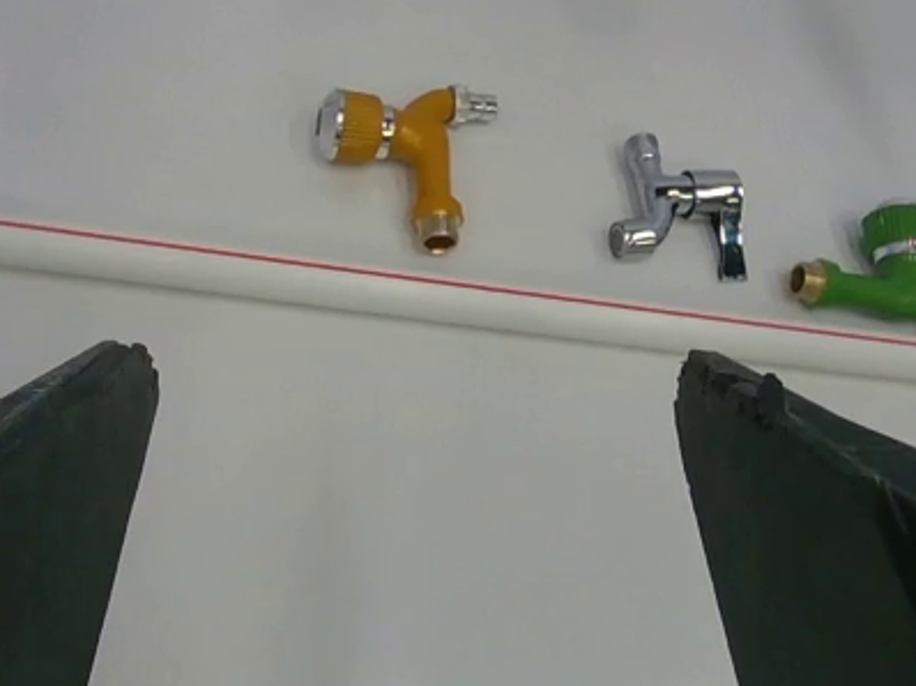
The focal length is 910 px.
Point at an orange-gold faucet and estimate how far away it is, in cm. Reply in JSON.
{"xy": [362, 130], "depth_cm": 46.2}
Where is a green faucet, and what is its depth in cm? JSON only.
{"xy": [898, 233], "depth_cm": 50.5}
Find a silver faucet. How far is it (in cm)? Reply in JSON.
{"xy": [684, 196], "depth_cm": 49.9}
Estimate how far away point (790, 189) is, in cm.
54.6
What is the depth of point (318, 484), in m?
0.390
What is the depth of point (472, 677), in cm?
35.9
